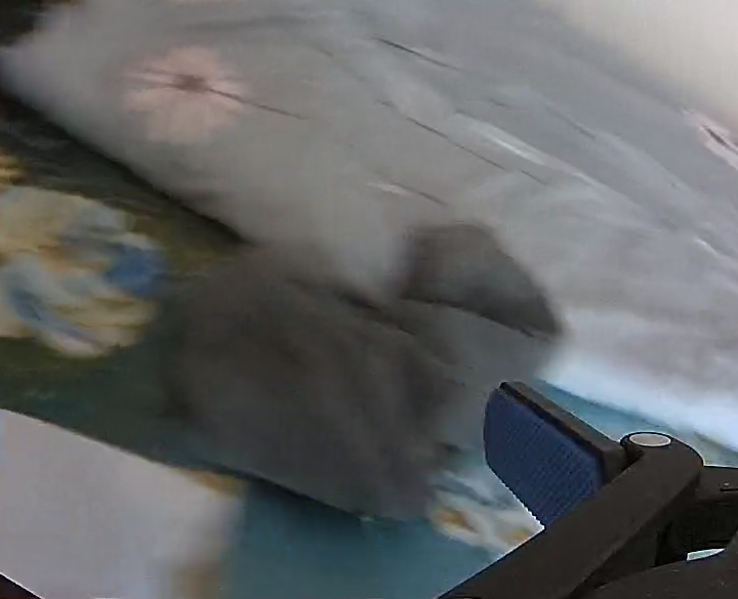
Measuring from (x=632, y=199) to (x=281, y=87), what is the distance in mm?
566

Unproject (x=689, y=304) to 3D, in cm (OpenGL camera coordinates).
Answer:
(42.0, -1.4, -94.2)

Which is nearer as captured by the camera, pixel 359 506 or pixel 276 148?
pixel 359 506

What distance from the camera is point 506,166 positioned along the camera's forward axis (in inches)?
40.03

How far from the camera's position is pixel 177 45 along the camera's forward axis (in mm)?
832

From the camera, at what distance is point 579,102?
1.30 metres

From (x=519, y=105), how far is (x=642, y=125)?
0.34 m

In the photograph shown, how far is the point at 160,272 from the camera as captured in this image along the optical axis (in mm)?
702

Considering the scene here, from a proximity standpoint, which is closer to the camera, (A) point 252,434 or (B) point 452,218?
(A) point 252,434

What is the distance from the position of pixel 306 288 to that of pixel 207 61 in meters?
0.37

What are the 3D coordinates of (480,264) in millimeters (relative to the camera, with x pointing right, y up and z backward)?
(110, 33, -754)

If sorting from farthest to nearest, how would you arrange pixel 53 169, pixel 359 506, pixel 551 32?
pixel 551 32 → pixel 53 169 → pixel 359 506

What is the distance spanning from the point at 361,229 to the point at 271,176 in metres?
0.11

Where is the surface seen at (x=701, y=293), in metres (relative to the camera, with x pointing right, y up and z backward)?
(0.454, 0.000, -0.976)

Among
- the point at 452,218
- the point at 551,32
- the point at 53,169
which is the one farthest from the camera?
the point at 551,32

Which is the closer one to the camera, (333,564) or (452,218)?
(333,564)

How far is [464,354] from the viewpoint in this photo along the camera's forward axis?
70.0 centimetres

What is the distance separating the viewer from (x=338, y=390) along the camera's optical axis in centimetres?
56.5

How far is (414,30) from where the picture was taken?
1.23 m

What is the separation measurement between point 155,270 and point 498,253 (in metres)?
0.34

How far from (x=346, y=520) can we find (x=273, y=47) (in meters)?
0.59

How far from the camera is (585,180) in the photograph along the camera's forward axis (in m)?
1.07

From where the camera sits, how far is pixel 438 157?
0.96 meters
